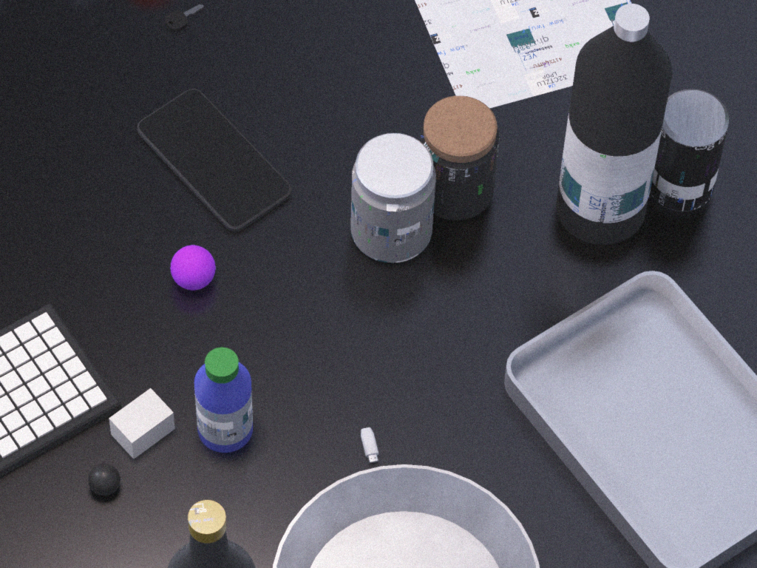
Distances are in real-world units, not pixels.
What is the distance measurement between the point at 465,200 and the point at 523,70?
0.197 meters

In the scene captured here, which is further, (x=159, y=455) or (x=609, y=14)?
(x=609, y=14)

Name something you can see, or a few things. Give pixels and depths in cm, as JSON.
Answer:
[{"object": "bottle", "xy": [223, 401], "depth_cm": 252.0}, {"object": "jar", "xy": [392, 197], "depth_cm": 260.8}]

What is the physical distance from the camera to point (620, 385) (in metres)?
2.640

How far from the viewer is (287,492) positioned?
2.578 m

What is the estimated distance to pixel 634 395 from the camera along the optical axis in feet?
8.645

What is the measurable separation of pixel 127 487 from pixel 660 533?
490 mm

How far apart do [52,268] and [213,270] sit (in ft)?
0.520

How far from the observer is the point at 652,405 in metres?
2.630

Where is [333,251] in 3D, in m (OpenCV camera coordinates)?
(-0.044, -0.032, 2.713)

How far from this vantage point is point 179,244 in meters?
2.714

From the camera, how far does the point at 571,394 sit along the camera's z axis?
8.642 ft

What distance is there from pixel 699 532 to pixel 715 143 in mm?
371

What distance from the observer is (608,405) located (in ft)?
8.624

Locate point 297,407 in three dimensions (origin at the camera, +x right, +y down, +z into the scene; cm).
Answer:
(-7.6, 11.6, 262.4)

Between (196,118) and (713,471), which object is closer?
(713,471)

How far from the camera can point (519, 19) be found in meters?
2.861
